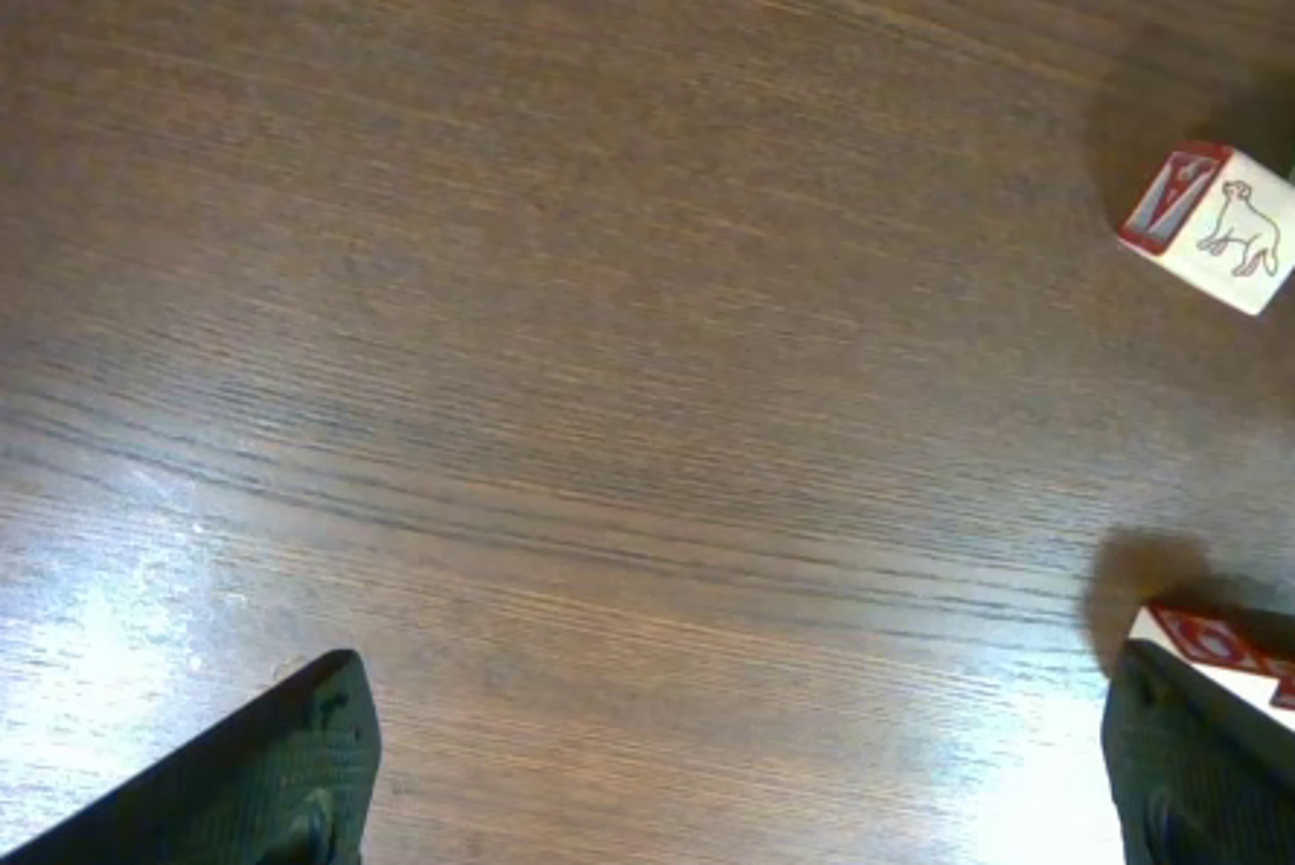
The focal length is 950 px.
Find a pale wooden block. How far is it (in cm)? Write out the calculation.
Location: (1226, 225)
Endpoints: (1156, 180), (1290, 268)
Size in the image = √((1290 − 1156)² + (268 − 180)²) = 160 px
Actual size ≈ 3.8 cm
Distance = focal length × actual size / size in the image = 950 × 3.8 / 160 = 22.6 cm
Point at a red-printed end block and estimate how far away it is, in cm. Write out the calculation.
Location: (1182, 184)
Endpoints: (1141, 245), (1209, 143)
Size in the image = √((1209 − 1141)² + (245 − 143)²) = 123 px
Actual size ≈ 2.9 cm
Distance = focal length × actual size / size in the image = 950 × 2.9 / 123 = 22.4 cm
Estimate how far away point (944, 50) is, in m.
0.237
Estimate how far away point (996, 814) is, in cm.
31.4
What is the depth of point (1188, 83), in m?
0.241
